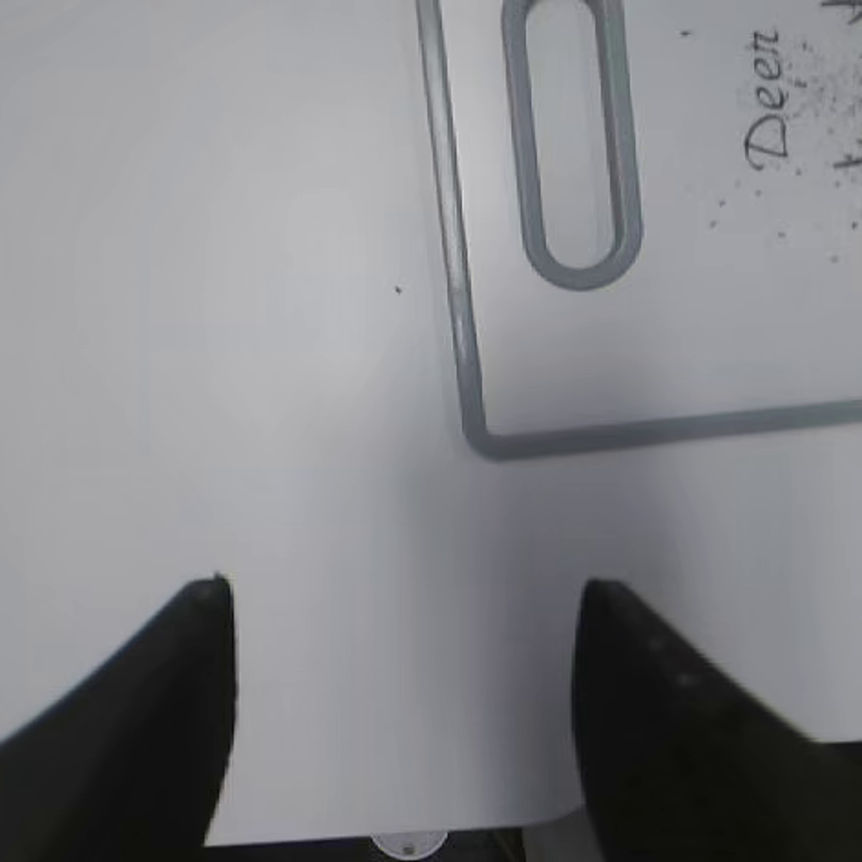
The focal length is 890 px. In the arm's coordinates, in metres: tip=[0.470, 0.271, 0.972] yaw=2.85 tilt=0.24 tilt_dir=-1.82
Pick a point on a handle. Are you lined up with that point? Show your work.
Handle: pixel (588, 278)
Going straight down, the gripper lands at: (403, 435)
Offset right in the image: about 0.064 m
Offset up in the image: about 0.056 m
Image right, in the arm's axes = (cos(yaw), sin(yaw)) = (cos(2.85), sin(2.85)) = (-0.958, 0.287)
Image up, in the arm's axes = (-sin(yaw), cos(yaw)) = (-0.287, -0.958)
Move = offset right * image right + offset up * image up = 0.064 * (-0.958, 0.287) + 0.056 * (-0.287, -0.958) = (-0.077, -0.035) m
Goal = tip + move = (0.470, 0.271) + (-0.077, -0.035) = (0.393, 0.236) m
Distance to move = sqrt((-0.077)^2 + (-0.035)^2) = 0.085 m
Lined up (within 0.02 m)? 0.085 >= 0.02, so no
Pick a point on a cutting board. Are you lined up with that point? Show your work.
Cutting board: pixel (775, 305)
Going straight down, the gripper lands at: (403, 435)
Offset right in the image: about 0.126 m
Offset up in the image: about 0.047 m
Image right, in the arm's axes = (cos(yaw), sin(yaw)) = (cos(2.85), sin(2.85)) = (-0.958, 0.287)
Image up, in the arm's axes = (-sin(yaw), cos(yaw)) = (-0.287, -0.958)
Move = offset right * image right + offset up * image up = 0.126 * (-0.958, 0.287) + 0.047 * (-0.287, -0.958) = (-0.134, -0.009) m
Goal = tip + move = (0.470, 0.271) + (-0.134, -0.009) = (0.336, 0.262) m
Distance to move = sqrt((-0.134)^2 + (-0.009)^2) = 0.134 m
Lined up (within 0.02 m)? 0.134 >= 0.02, so no
